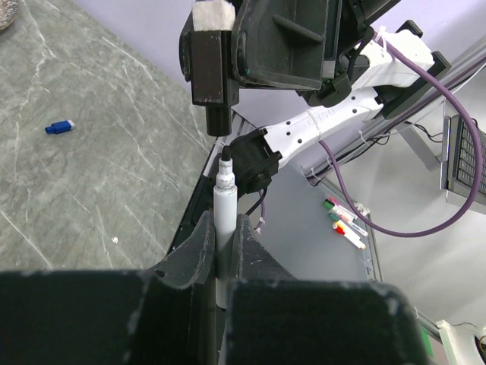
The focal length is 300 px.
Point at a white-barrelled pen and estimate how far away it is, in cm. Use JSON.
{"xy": [225, 207], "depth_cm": 11.3}
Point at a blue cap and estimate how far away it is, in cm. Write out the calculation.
Pixel: (58, 126)
Endpoints: (45, 131), (73, 124)
Apparent span = √((73 − 45)² + (131 − 124)²) = 29 px
Physical span ≈ 3.9 cm
Distance from the camera = focal length × physical span / apparent span = 300 × 3.9 / 29 = 40.3 cm
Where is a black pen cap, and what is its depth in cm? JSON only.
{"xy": [219, 122], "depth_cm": 9.8}
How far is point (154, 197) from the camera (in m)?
0.475
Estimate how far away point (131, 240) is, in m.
0.412
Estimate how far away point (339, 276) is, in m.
0.675
